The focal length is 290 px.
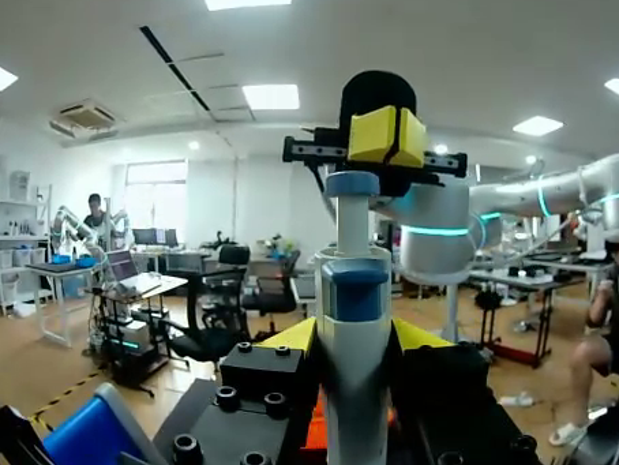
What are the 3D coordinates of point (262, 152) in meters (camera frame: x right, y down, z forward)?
(-0.858, -1.405, 4.961)

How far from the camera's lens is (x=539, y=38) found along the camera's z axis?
4.388 ft

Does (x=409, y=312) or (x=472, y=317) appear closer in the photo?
(x=472, y=317)

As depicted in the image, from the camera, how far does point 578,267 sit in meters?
1.96

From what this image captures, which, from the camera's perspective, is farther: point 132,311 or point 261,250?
point 261,250

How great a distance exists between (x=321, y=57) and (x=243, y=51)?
690 mm

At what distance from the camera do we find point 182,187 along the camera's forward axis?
524.9 centimetres

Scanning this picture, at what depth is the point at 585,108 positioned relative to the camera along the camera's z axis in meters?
2.13

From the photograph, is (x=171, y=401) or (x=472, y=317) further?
(x=472, y=317)

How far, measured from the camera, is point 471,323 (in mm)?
2963

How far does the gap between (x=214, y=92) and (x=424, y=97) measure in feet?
7.80

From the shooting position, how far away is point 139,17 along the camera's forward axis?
4.500 feet

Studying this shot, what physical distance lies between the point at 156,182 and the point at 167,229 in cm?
103.1

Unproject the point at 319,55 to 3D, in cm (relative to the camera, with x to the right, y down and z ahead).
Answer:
(4.3, -152.6, 217.1)

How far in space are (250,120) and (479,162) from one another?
15.083ft

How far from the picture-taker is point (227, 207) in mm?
5057

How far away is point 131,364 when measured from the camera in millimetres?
1929
